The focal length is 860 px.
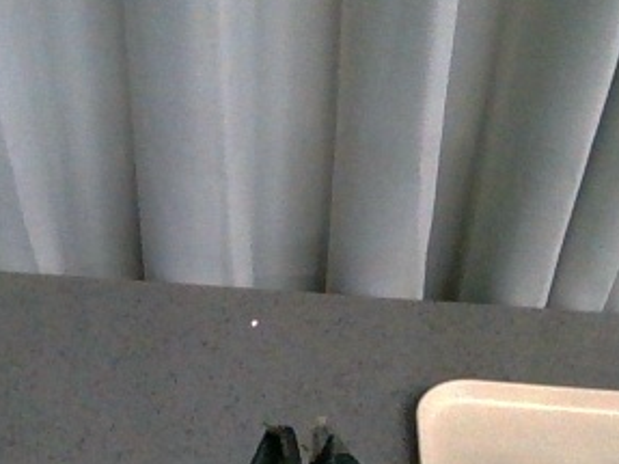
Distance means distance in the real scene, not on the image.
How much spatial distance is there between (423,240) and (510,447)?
15.9 centimetres

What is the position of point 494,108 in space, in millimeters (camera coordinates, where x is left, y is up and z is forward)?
(-114, 76, 557)

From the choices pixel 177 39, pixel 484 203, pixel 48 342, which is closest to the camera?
pixel 177 39

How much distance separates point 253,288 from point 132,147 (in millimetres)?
139

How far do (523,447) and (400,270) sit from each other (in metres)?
0.158

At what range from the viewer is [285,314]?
594 millimetres

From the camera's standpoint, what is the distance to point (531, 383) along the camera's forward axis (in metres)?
0.541

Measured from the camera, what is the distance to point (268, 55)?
54.5 cm

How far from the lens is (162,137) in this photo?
0.550m

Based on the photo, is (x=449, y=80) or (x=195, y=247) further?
(x=195, y=247)

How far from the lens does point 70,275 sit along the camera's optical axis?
64.2 centimetres

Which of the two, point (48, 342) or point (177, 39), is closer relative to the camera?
point (177, 39)

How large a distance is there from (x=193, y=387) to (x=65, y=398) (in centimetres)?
7.7

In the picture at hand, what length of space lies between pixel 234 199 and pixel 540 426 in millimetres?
239

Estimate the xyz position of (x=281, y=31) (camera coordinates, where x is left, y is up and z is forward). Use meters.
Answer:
(0.018, 0.124, 0.540)

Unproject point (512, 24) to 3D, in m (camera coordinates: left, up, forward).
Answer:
(-0.117, 0.120, 0.522)

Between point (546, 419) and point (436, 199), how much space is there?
0.162m

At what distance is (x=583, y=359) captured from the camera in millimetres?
569

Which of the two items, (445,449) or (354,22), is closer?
(445,449)

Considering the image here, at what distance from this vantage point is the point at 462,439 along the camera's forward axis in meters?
0.492

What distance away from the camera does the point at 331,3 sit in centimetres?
53.0

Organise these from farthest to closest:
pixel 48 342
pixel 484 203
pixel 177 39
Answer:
pixel 484 203, pixel 48 342, pixel 177 39

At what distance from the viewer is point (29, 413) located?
19.04 inches
